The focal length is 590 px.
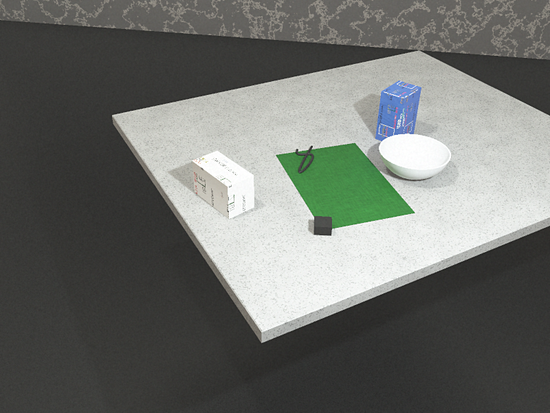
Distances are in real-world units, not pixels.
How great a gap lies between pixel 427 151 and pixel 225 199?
50.9 cm

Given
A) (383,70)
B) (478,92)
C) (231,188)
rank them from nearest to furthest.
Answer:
(231,188)
(478,92)
(383,70)

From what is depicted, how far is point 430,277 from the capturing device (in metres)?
1.979

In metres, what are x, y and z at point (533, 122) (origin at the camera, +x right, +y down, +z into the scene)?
(0.683, -0.222, 1.547)

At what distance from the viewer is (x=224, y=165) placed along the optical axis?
1.200 meters

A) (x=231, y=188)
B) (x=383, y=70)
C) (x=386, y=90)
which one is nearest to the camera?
(x=231, y=188)

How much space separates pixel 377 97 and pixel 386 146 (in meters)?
0.352

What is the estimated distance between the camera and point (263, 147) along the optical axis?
1.421 meters

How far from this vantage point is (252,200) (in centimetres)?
120.5

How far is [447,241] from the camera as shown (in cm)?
113.5

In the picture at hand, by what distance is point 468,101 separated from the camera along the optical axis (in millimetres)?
1646

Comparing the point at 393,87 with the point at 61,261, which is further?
the point at 61,261

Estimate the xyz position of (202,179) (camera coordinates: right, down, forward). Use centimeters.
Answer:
(-15.0, -5.6, 121.0)

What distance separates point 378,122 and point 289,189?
321 mm

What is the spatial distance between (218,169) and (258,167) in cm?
17.7

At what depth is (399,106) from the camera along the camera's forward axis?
1.374 meters

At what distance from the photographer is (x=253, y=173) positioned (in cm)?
132.7

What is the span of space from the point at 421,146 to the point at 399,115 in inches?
3.54

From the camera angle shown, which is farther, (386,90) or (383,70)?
(383,70)

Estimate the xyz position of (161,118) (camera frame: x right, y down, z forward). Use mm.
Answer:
(-297, -230, 1539)

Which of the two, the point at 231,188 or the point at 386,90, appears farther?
the point at 386,90

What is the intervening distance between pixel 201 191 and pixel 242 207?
102 mm

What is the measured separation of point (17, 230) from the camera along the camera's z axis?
2161 mm
